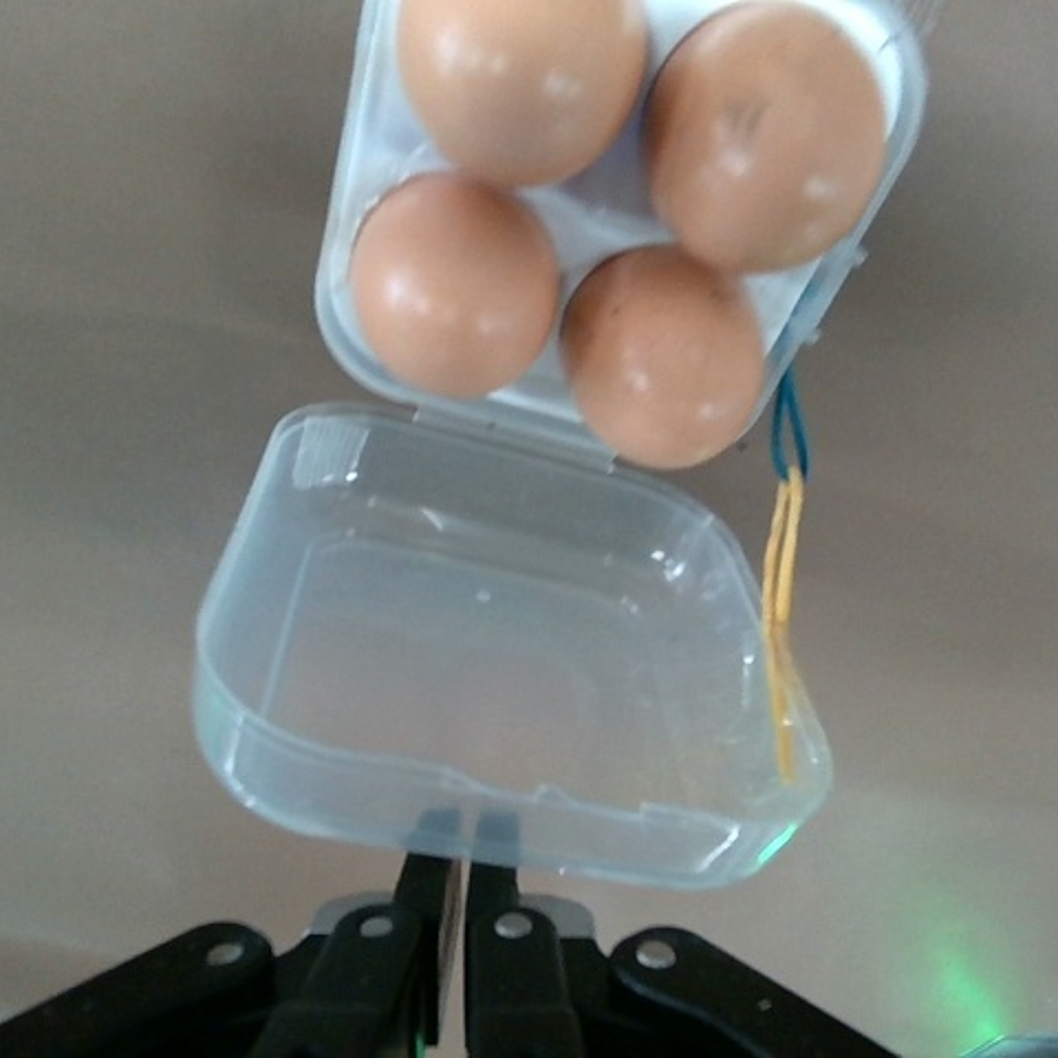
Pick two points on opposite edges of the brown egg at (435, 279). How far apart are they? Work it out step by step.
Real size ~ 4.2 cm
Opposite edges: (353, 251), (555, 321)
Size in pixels = sqrt((555 - 353)**2 + (321 - 251)**2) = 214 px
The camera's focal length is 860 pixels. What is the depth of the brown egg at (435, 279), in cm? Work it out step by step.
Distance = focal length * real size / size in pixels = 860 * 4.2 / 214 = 16.9 cm
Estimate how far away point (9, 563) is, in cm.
26.9
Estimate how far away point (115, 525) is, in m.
0.260
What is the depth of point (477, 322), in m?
0.164
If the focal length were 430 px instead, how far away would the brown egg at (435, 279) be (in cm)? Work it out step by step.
Distance = focal length * real size / size in pixels = 430 * 4.2 / 214 = 8.4 cm
